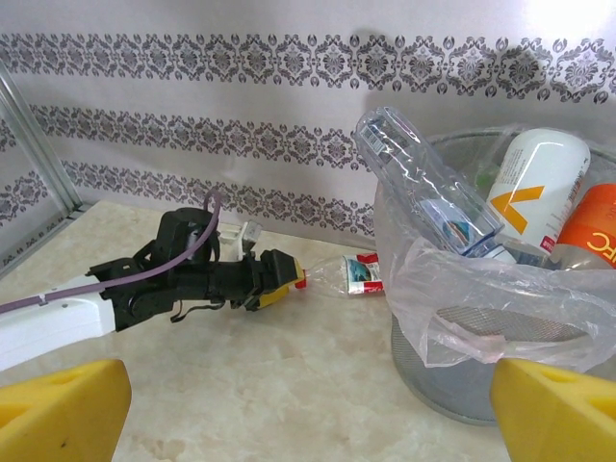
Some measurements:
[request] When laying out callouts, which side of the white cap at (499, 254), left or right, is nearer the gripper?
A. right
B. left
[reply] B.
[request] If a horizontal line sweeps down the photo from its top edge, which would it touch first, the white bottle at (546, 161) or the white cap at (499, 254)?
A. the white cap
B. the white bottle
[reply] B.
